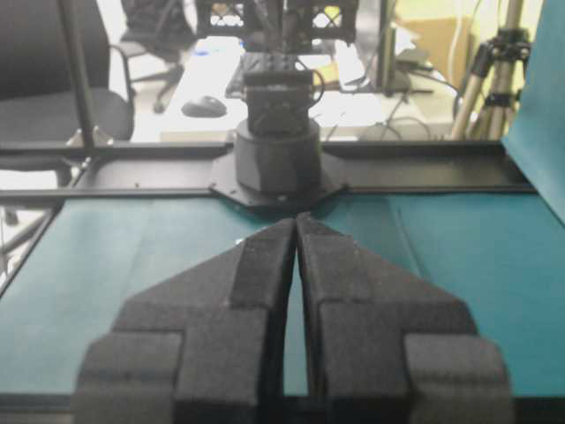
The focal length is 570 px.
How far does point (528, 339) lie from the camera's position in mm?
536

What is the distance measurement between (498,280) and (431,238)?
97 mm

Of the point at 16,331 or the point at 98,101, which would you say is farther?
the point at 98,101

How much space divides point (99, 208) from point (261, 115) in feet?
0.839

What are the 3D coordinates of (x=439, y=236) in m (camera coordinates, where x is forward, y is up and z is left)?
(0.692, -0.019, -0.193)

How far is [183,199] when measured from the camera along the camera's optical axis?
2.568 feet

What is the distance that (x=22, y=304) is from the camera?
58.7cm

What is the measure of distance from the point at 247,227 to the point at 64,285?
0.228m

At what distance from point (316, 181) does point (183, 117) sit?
434mm

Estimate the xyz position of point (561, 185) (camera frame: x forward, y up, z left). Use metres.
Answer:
(0.715, 0.044, -0.353)

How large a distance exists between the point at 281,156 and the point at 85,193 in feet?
0.908

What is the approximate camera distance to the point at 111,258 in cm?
66.0

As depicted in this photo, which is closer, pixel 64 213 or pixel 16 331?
pixel 16 331

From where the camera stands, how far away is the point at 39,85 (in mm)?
1656

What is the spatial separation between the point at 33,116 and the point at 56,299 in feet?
3.594

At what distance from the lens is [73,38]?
0.810 m

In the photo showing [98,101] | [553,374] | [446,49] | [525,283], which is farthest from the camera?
[446,49]

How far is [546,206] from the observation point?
2.509 feet

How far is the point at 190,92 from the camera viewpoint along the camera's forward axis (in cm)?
121.0

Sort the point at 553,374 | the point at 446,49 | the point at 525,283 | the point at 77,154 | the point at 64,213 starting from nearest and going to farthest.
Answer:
the point at 553,374
the point at 525,283
the point at 64,213
the point at 77,154
the point at 446,49

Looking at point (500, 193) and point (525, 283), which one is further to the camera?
point (500, 193)

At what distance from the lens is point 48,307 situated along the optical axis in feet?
1.917

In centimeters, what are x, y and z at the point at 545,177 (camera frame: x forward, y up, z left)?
(76.1, 5.6, -35.3)
